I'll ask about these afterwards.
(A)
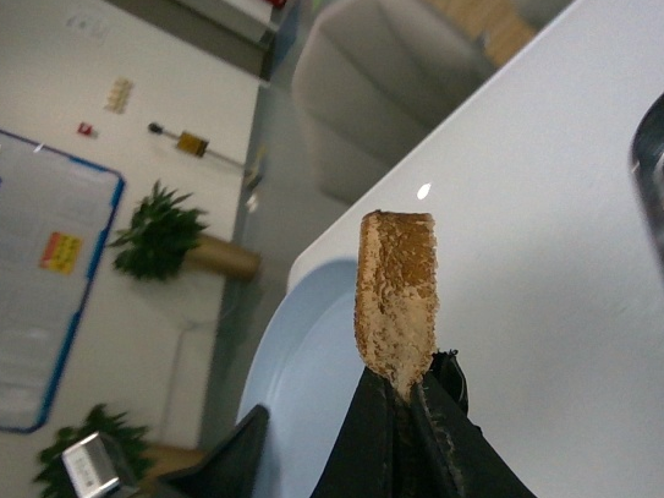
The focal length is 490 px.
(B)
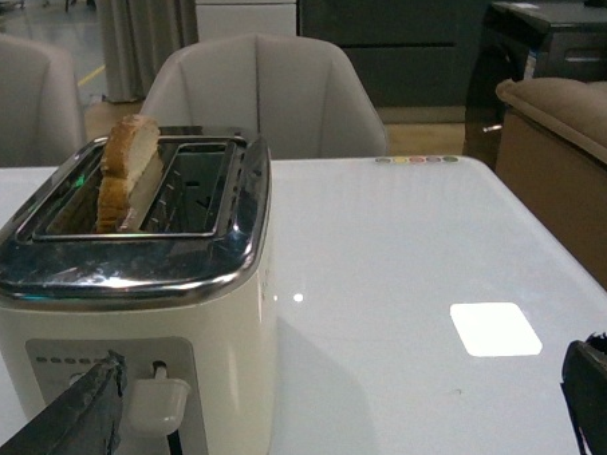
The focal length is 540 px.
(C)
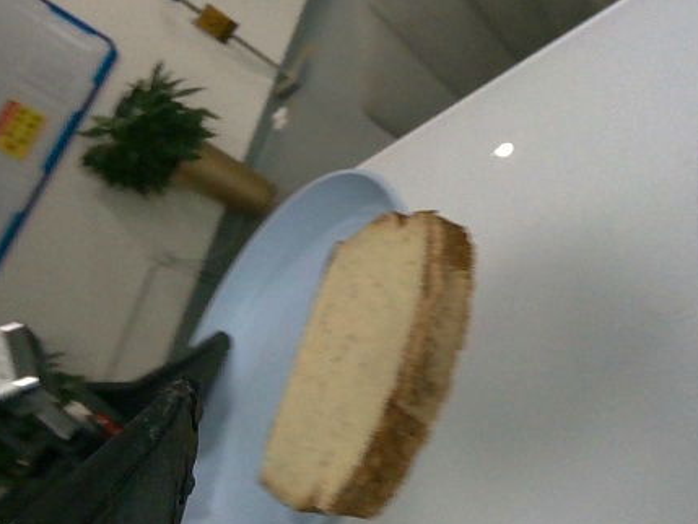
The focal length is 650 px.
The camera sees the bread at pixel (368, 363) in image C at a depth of 19.3 centimetres.
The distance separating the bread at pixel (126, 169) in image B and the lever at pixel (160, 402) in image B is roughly 14.7 centimetres.
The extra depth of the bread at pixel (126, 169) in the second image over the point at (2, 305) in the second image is 7.7 centimetres.
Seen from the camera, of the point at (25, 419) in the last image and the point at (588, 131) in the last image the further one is the point at (588, 131) in the last image.
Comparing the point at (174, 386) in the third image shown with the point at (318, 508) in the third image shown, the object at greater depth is the point at (318, 508) in the third image shown.
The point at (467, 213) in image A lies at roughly 64.9 centimetres from the camera.
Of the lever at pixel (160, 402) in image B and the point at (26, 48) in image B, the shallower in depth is the lever at pixel (160, 402) in image B.
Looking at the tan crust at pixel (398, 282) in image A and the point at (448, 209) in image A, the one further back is the point at (448, 209) in image A.
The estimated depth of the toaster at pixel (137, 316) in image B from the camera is 24.8 centimetres.
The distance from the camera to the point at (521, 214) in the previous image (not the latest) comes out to 71.6 centimetres.
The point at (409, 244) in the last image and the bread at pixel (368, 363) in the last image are 3.8 centimetres apart.
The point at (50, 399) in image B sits 27.4 centimetres from the camera.
